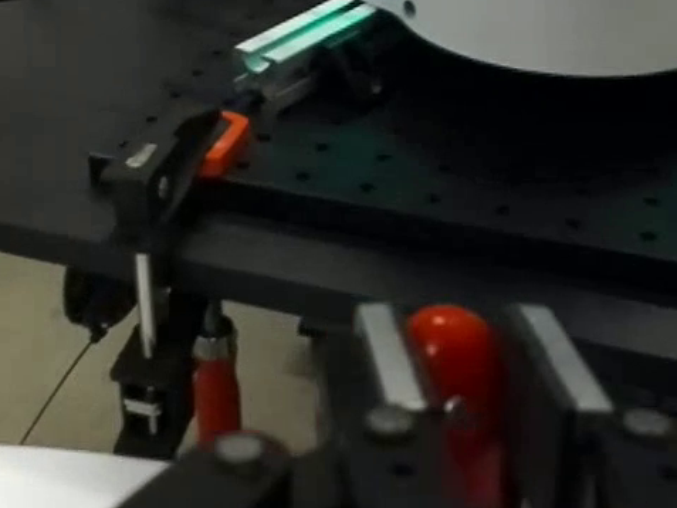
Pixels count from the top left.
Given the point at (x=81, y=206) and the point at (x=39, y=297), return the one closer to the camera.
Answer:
point at (x=81, y=206)
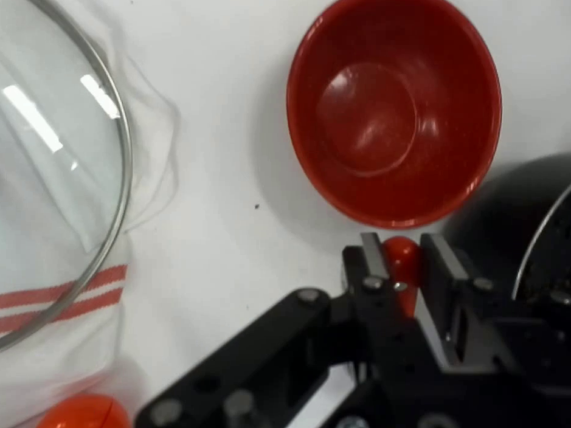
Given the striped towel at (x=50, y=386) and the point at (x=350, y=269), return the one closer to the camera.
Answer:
point at (x=350, y=269)
